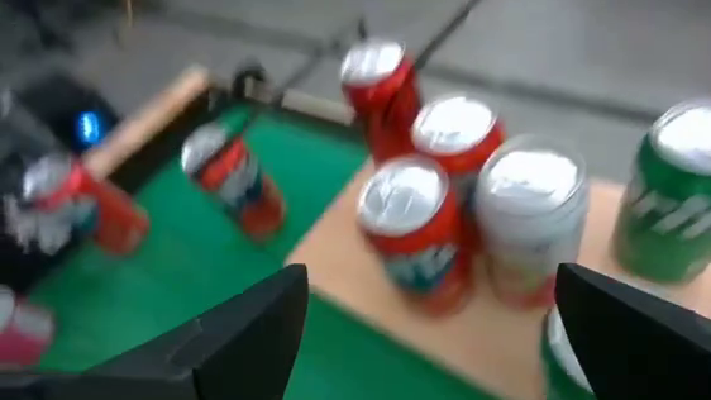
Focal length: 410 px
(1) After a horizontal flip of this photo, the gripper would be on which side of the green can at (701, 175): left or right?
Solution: right
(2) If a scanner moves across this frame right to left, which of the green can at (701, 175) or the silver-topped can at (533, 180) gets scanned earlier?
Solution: the green can
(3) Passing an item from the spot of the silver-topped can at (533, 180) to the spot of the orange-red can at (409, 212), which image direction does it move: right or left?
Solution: left
